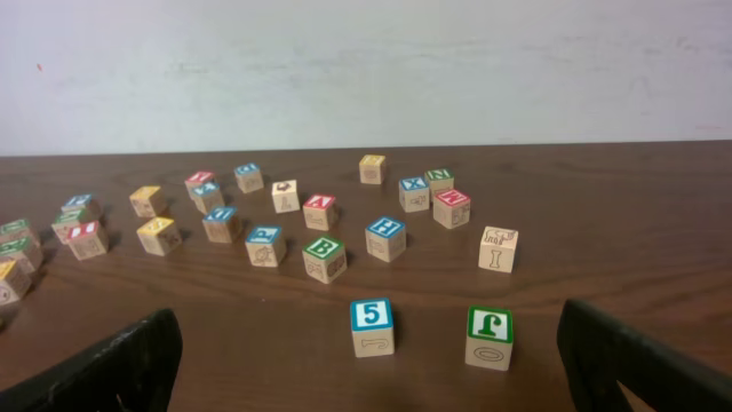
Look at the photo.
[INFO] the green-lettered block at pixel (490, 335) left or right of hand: Right.
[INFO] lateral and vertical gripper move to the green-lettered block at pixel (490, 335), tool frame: Right: 86 mm, down: 115 mm.
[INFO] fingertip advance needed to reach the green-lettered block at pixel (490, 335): 121 mm.
